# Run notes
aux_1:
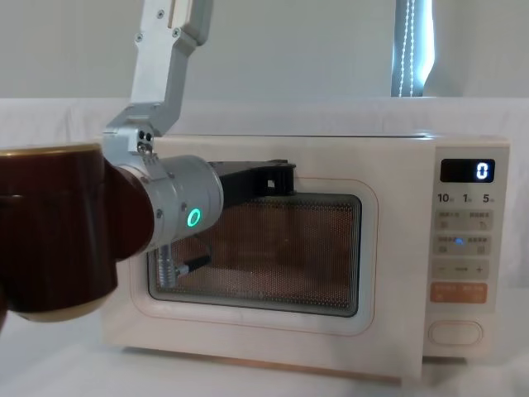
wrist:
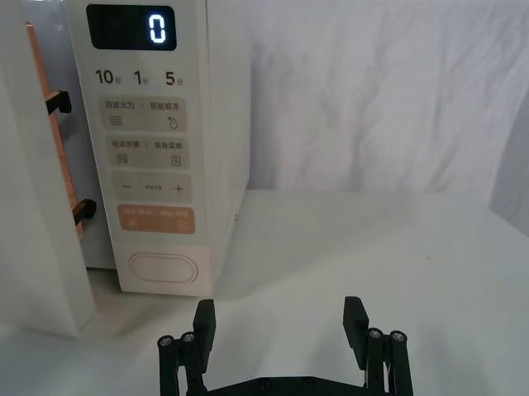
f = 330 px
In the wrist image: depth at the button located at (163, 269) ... 26.7 centimetres.
